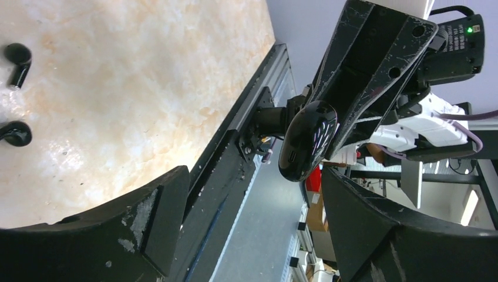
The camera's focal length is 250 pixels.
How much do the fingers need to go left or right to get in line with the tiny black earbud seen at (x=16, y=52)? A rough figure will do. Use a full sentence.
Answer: To line the gripper up with the tiny black earbud seen at (x=16, y=52), it needs to move 7 inches to the left.
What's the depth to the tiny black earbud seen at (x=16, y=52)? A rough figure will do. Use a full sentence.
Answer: The range from the camera to the tiny black earbud seen at (x=16, y=52) is 7 inches.
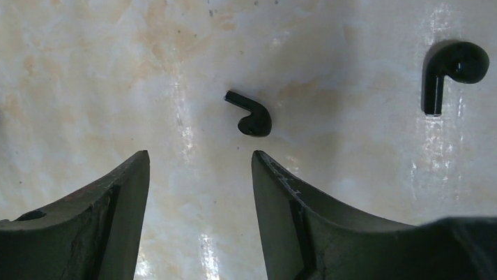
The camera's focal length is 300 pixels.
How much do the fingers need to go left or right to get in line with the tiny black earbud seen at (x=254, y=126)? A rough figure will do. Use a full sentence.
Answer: To line the gripper up with the tiny black earbud seen at (x=254, y=126), it needs to move 1 inch to the right.
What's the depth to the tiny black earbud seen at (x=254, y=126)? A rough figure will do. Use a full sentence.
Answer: The range from the camera to the tiny black earbud seen at (x=254, y=126) is 7 inches.
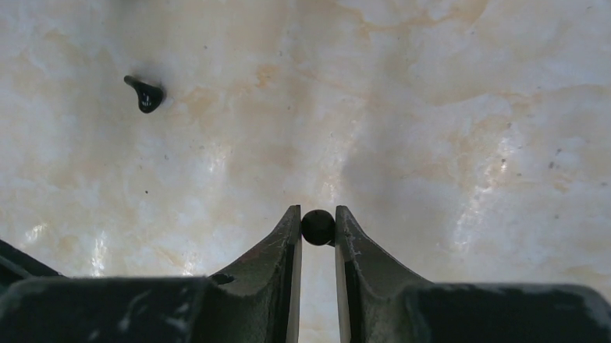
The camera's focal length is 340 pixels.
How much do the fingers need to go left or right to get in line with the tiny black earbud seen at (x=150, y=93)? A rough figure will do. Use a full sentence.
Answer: To line the gripper up with the tiny black earbud seen at (x=150, y=93), it needs to move 4 inches to the left.
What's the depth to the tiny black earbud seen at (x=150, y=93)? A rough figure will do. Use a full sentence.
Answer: The range from the camera to the tiny black earbud seen at (x=150, y=93) is 8 inches.
